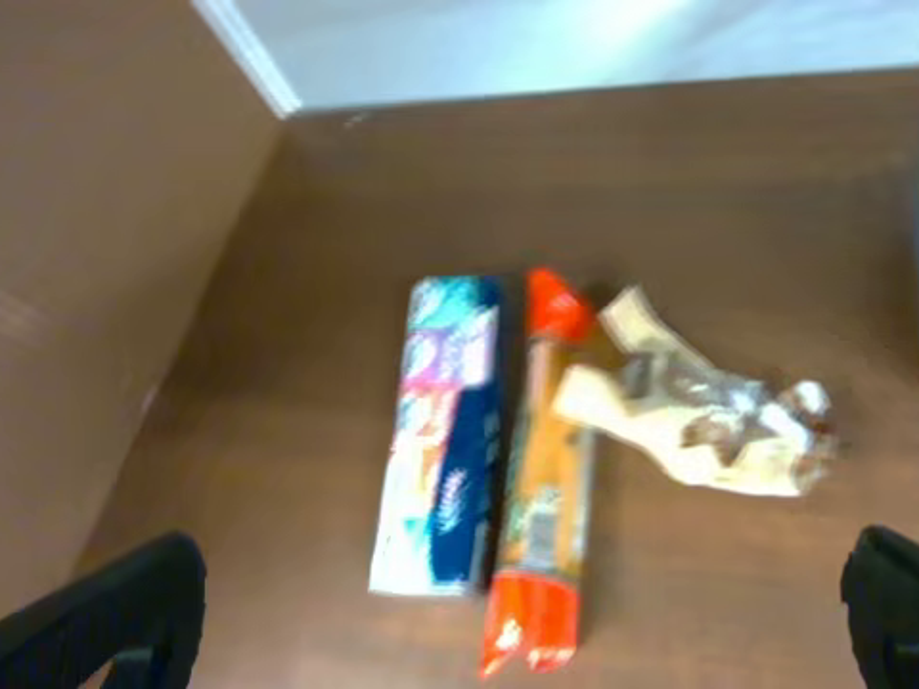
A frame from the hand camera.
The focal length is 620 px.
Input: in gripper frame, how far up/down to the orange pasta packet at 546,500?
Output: Down by 22.7cm.
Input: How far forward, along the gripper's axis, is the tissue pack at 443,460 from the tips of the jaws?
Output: 32.5cm.
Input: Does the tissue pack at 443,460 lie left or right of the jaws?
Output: Left.
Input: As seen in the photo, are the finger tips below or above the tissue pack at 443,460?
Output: Below.
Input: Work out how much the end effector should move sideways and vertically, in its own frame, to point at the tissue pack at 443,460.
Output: Left by 8.1cm / down by 22.2cm.
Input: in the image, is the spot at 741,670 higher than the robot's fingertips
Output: No.
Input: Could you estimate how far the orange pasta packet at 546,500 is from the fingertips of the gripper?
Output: 36.3cm.
